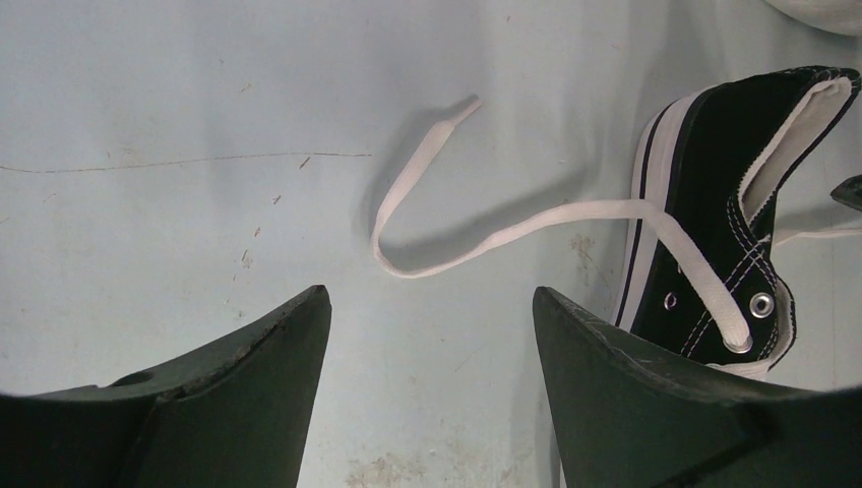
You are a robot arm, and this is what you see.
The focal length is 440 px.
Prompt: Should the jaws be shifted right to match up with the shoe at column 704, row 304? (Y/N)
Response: Y

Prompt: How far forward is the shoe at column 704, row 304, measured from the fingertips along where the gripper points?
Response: 14 mm

